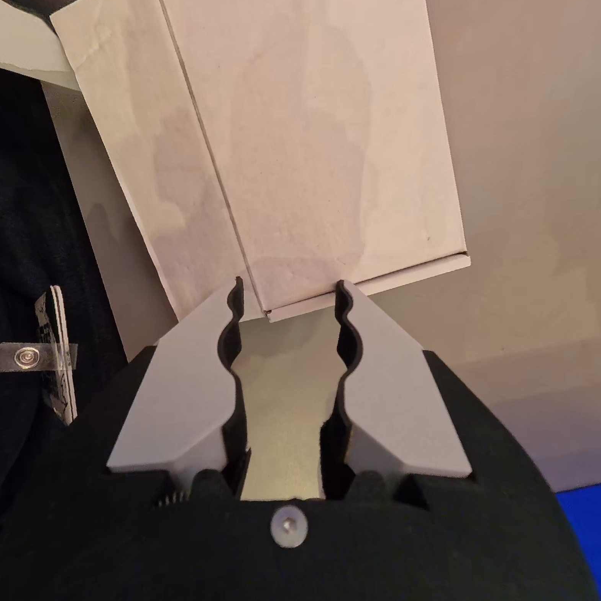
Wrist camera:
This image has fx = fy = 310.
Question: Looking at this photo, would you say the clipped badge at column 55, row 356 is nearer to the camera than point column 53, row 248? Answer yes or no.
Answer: yes

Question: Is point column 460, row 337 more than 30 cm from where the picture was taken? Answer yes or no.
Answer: no

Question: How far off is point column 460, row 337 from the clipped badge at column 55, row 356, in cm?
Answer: 24 cm

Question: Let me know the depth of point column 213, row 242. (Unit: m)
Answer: 0.15 m

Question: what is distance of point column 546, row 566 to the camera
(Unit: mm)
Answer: 48 mm

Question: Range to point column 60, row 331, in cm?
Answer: 14 cm

